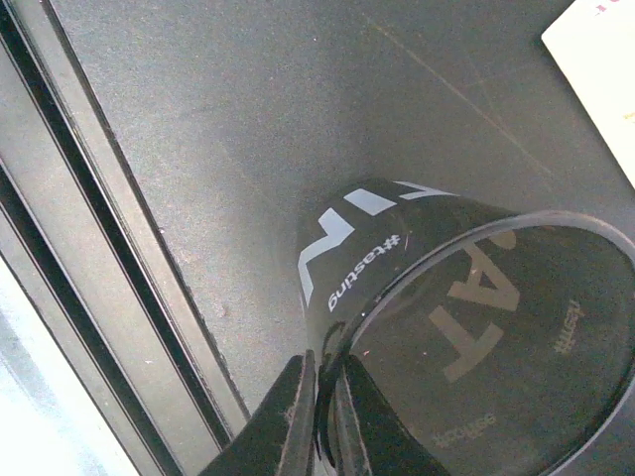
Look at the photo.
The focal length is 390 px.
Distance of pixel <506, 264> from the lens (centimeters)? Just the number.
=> 13.1
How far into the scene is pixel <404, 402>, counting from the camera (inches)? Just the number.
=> 5.3
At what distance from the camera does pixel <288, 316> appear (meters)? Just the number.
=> 0.181
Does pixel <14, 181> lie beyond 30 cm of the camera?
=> No.
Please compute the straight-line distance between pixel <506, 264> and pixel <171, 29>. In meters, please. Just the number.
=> 0.148
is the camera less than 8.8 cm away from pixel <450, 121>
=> No.
